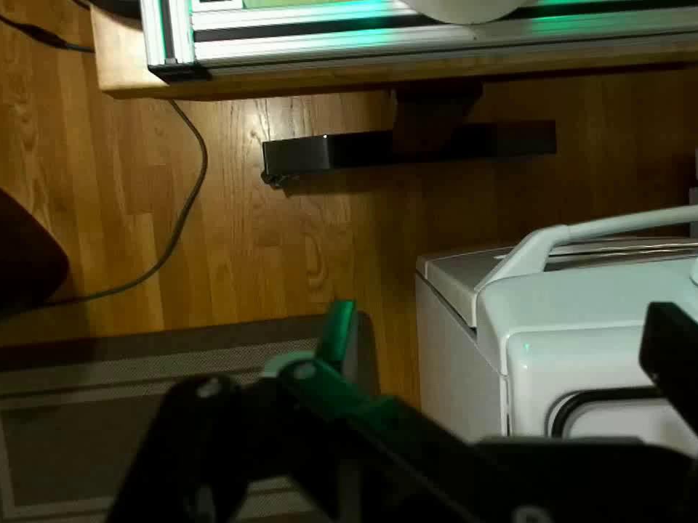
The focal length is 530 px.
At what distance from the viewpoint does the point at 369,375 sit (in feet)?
4.169

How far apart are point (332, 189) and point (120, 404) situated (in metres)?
0.721

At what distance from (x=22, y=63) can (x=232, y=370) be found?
33.98 inches

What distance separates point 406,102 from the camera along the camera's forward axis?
628 millimetres

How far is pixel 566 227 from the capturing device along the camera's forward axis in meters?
0.494

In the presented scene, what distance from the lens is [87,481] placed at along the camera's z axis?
4.396 ft

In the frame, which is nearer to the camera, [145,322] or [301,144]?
[301,144]

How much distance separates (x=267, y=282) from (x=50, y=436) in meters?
0.635

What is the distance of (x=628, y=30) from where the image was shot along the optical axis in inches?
16.00

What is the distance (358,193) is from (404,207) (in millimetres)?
115

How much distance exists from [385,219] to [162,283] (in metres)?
0.554

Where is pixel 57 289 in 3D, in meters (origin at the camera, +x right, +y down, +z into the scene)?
(-0.689, 0.067, 1.340)

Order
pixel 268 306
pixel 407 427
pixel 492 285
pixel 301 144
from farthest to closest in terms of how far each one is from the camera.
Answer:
pixel 268 306 > pixel 301 144 > pixel 492 285 > pixel 407 427

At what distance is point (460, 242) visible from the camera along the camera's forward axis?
49.59 inches

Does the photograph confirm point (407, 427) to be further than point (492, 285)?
No

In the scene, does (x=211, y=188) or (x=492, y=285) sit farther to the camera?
(x=211, y=188)

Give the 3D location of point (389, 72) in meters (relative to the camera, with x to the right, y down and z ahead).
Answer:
(0.035, -0.164, 0.461)

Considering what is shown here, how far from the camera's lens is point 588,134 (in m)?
1.229

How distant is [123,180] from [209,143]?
223 millimetres

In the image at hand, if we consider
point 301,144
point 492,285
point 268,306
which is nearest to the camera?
point 492,285

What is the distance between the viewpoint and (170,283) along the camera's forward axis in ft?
4.318

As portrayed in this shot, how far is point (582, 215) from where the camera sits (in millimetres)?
1240

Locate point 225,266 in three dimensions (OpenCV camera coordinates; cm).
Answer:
(-29.3, 1.2, 130.3)
